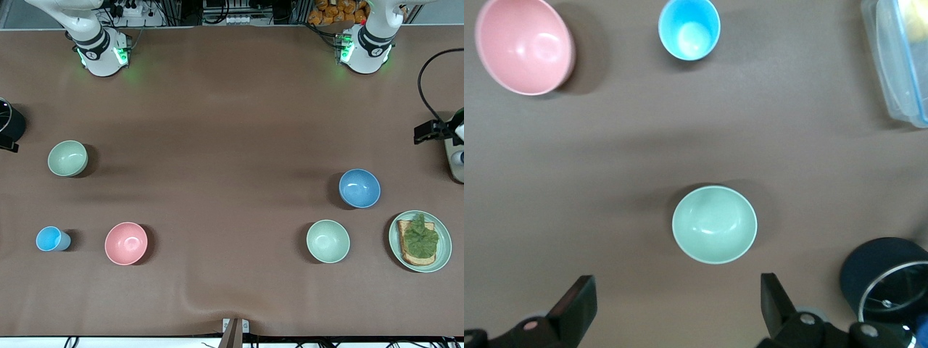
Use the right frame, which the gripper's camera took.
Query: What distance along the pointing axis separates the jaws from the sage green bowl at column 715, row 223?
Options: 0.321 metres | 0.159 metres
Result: 0.321 metres
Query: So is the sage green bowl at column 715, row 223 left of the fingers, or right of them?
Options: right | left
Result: right
